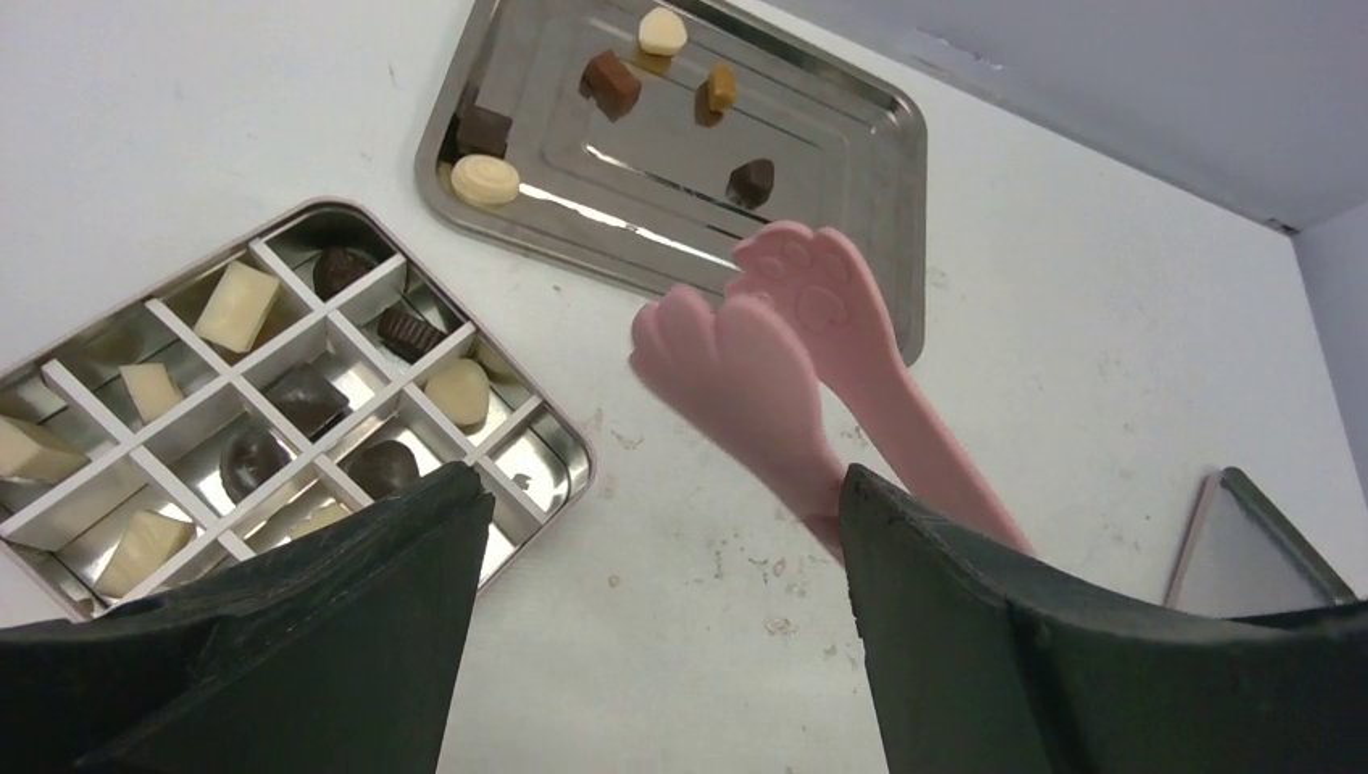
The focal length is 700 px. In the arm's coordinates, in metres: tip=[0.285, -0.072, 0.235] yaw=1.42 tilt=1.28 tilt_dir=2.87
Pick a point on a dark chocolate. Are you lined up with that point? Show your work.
Dark chocolate: at (383, 468)
Where the gripper would land if it went straight down: (508, 570)
Error right in the image ≈ -0.058 m
Error up in the image ≈ 0.043 m
Image right, in the arm's axes = (cos(yaw), sin(yaw)) = (cos(1.42), sin(1.42)) = (0.150, 0.989)
Image up, in the arm's axes = (-sin(yaw), cos(yaw)) = (-0.989, 0.150)
Move = error right * image right + error up * image up = -0.058 * (0.150, 0.989) + 0.043 * (-0.989, 0.150) = (-0.051, -0.051) m
New position = tip + move = (0.285, -0.072) + (-0.051, -0.051) = (0.234, -0.123) m
Length of the move = sqrt((-0.051)^2 + (-0.051)^2) = 0.072 m
Lined up (within 0.02 m)? 0.072 >= 0.02, so no
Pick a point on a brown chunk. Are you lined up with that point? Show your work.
Brown chunk: at (615, 87)
Where the gripper would land if it went straight down: (508, 570)
Error right in the image ≈ 0.042 m
Error up in the image ≈ 0.318 m
Image right, in the arm's axes = (cos(yaw), sin(yaw)) = (cos(1.42), sin(1.42)) = (0.150, 0.989)
Image up, in the arm's axes = (-sin(yaw), cos(yaw)) = (-0.989, 0.150)
Move = error right * image right + error up * image up = 0.042 * (0.150, 0.989) + 0.318 * (-0.989, 0.150) = (-0.308, 0.089) m
New position = tip + move = (0.285, -0.072) + (-0.308, 0.089) = (-0.023, 0.017) m
Length of the move = sqrt((-0.308)^2 + 0.089^2) = 0.321 m
Lined up (within 0.02 m)? 0.321 >= 0.02, so no
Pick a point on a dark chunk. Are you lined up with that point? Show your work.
Dark chunk: at (481, 133)
Where the gripper would land if it went straight down: (508, 570)
Error right in the image ≈ -0.036 m
Error up in the image ≈ 0.253 m
Image right, in the arm's axes = (cos(yaw), sin(yaw)) = (cos(1.42), sin(1.42)) = (0.150, 0.989)
Image up, in the arm's axes = (-sin(yaw), cos(yaw)) = (-0.989, 0.150)
Move = error right * image right + error up * image up = -0.036 * (0.150, 0.989) + 0.253 * (-0.989, 0.150) = (-0.256, 0.002) m
New position = tip + move = (0.285, -0.072) + (-0.256, 0.002) = (0.029, -0.070) m
Length of the move = sqrt((-0.256)^2 + 0.002^2) = 0.256 m
Lined up (within 0.02 m)? 0.256 >= 0.02, so no
